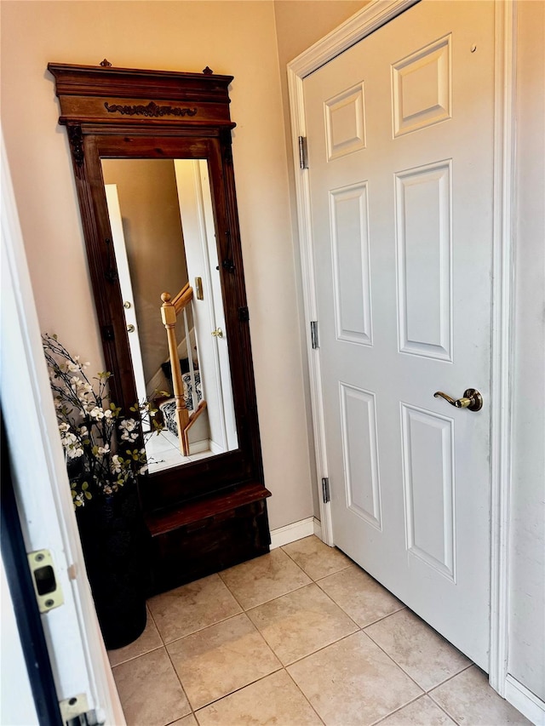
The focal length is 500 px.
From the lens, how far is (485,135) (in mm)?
1292

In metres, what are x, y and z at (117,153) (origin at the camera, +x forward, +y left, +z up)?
(1.84, 0.57, 0.77)

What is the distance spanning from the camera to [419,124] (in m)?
1.49

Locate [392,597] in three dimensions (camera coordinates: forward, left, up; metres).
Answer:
(2.00, -0.48, -0.94)

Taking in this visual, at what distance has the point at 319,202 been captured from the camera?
6.57 feet

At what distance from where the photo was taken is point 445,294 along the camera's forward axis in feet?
4.92

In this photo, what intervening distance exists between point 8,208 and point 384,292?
4.58 ft

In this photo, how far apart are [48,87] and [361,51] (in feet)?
3.46

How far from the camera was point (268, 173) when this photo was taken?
2125 millimetres

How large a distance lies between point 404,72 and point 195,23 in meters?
0.91

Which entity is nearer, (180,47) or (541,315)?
(541,315)

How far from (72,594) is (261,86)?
2.05m

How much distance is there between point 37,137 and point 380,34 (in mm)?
1173

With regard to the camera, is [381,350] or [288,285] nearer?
[381,350]

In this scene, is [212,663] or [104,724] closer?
[104,724]

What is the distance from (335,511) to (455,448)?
89 centimetres

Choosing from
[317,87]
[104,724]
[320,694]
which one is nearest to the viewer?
[104,724]

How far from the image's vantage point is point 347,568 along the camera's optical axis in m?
2.20

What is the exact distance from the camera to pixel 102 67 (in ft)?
5.71

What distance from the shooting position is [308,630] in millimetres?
1872

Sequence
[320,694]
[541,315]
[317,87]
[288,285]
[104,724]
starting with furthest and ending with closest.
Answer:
[288,285]
[317,87]
[320,694]
[541,315]
[104,724]

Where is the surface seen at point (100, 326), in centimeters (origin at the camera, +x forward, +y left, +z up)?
(189, 65, 14)

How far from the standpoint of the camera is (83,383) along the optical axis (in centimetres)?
181
